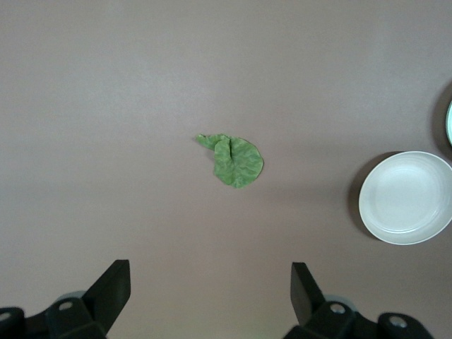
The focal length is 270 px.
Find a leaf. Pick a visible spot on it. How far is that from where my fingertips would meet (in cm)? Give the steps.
Where the fingertips would meet: at (211, 276), depth ≈ 16.4 cm
Leaf: at (239, 162), depth ≈ 56.9 cm
Ahead = object depth - fingertip depth = 56.9 - 16.4 = 40.5 cm
Right of the fingertips ≈ 3.3 cm
Down from the fingertips ≈ -8.4 cm
Total distance = √(ahead² + right² + down²) = √(40.5² + 3.3² + (-8.4)²) = 41.5 cm
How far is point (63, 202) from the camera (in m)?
0.616
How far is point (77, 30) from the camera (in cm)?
54.4
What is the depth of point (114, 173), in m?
0.597
